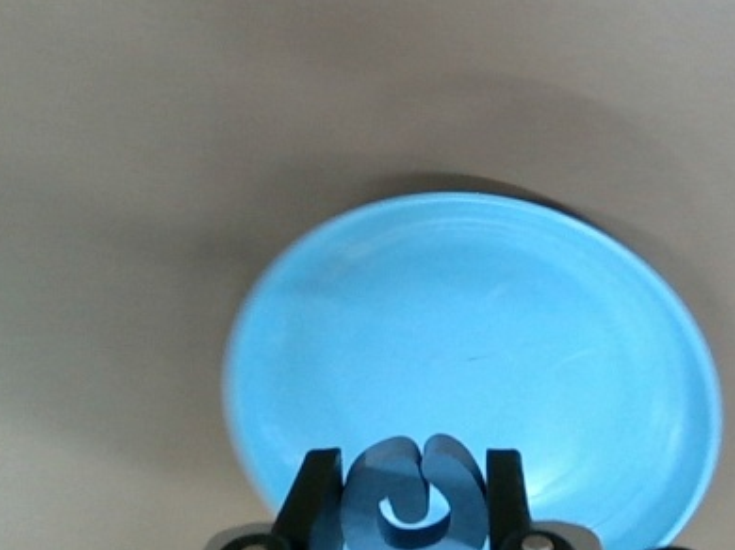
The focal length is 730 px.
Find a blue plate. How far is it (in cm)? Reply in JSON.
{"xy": [487, 321], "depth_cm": 29.5}
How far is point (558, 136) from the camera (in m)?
0.271
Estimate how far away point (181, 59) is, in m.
0.280
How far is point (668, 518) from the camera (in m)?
0.295
